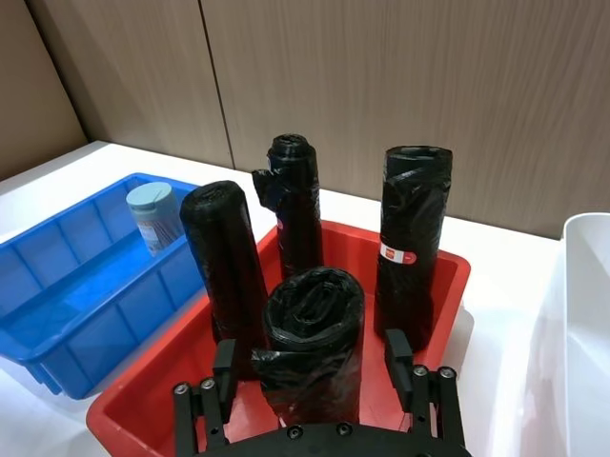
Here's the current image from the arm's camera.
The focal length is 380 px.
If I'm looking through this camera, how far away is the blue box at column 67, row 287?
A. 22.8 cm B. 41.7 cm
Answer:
B
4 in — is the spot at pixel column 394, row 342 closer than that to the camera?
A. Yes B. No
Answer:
B
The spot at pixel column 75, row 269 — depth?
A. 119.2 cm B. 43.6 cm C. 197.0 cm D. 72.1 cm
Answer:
B
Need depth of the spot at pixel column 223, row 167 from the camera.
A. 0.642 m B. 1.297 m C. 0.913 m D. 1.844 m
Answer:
A
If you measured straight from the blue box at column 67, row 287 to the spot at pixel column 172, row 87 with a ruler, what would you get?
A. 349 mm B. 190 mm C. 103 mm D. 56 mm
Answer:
A
